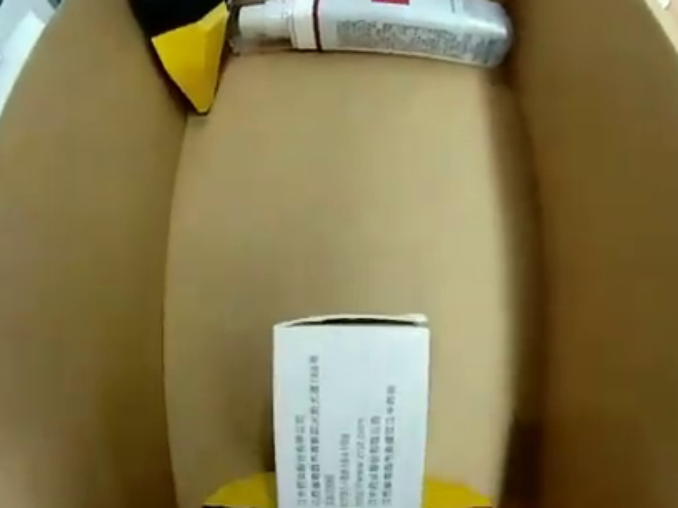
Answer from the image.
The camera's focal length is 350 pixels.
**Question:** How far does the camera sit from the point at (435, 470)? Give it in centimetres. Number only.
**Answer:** 10.6

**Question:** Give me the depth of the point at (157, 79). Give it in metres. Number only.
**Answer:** 0.109

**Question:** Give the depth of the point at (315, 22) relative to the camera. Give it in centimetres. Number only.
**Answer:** 12.4

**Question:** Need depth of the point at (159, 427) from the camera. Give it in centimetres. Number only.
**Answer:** 10.7

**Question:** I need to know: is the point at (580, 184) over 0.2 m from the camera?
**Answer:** No

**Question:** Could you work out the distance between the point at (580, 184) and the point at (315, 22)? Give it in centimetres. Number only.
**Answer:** 11.6

